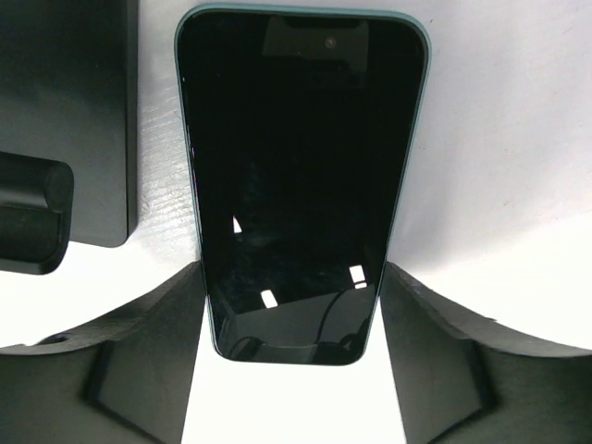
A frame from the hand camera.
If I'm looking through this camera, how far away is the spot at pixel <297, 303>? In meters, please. Estimated at 0.147 m.
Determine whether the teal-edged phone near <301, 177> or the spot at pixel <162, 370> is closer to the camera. Pretty sure it's the spot at pixel <162, 370>.
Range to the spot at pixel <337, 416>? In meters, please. Close to 0.204 m.
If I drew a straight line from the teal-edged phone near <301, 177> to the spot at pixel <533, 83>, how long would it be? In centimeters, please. Looks like 7.7 cm.
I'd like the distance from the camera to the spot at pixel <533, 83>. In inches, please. Roughly 4.3 in.
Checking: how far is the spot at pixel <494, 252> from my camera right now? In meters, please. Its depth is about 0.143 m.
